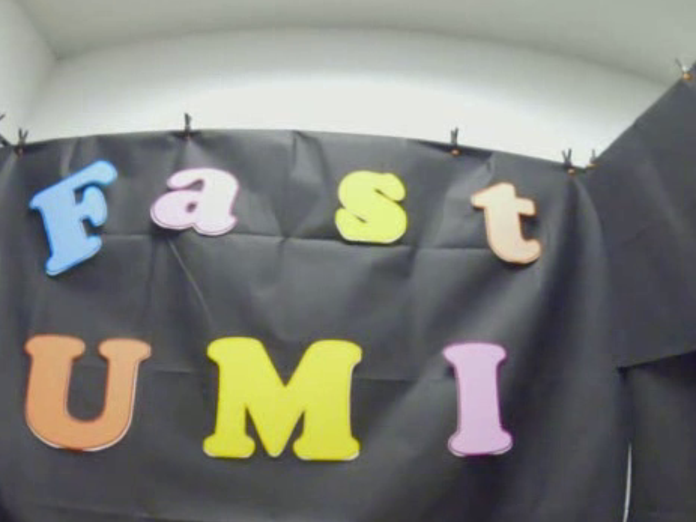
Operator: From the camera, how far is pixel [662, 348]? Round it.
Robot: Roughly 0.99 metres.
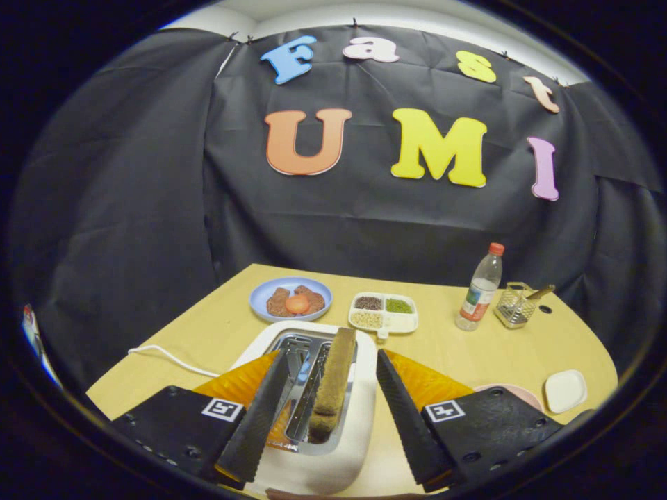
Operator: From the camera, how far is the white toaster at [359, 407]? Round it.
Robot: Roughly 0.12 metres.
